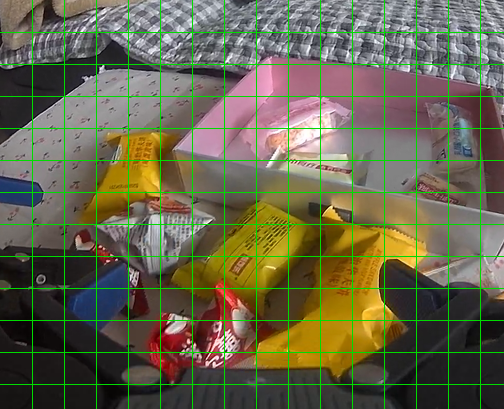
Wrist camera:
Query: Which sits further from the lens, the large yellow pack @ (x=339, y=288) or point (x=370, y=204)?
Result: point (x=370, y=204)
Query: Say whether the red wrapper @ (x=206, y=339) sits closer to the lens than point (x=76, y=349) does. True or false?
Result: False
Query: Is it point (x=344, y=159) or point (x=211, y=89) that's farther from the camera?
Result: point (x=211, y=89)
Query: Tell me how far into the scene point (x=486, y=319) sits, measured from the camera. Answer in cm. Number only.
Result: 7.6
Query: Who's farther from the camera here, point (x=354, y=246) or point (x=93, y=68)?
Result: point (x=93, y=68)
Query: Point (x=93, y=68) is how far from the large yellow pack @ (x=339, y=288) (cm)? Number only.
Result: 62.0
